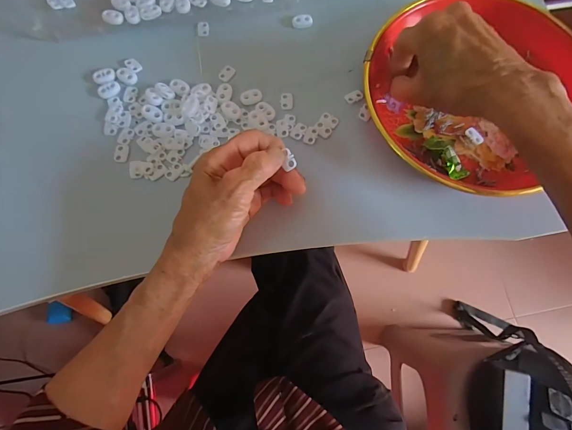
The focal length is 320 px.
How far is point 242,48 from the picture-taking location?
35.1cm

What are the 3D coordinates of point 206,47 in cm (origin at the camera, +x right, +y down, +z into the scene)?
(-8.5, -18.1, 35.0)

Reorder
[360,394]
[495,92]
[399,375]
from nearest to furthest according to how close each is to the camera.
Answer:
[495,92], [360,394], [399,375]

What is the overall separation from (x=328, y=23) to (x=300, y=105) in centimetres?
10.9

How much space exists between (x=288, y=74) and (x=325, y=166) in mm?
110

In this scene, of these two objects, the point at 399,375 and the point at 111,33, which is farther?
the point at 399,375

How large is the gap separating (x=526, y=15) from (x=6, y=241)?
611 mm

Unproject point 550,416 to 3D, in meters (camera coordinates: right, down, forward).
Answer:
(0.461, 0.352, 0.568)

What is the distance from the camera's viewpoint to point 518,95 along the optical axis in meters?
0.216

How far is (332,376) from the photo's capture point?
0.397 meters

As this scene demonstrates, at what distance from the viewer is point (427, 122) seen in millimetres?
321

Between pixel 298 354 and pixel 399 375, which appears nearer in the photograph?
pixel 298 354

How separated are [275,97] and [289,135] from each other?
0.047 meters

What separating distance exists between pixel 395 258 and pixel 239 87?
31.07 inches

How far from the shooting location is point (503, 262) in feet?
3.233

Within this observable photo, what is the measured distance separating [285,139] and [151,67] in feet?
0.533

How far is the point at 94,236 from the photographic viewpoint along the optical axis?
0.473 metres

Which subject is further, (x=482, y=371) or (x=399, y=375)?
(x=399, y=375)

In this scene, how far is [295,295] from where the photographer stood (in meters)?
0.430

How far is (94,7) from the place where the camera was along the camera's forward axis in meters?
0.346

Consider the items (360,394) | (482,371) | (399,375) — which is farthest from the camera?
(399,375)

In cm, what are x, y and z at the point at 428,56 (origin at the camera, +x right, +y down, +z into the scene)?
(11.2, -12.5, 25.5)

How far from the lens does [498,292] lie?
99.9 cm
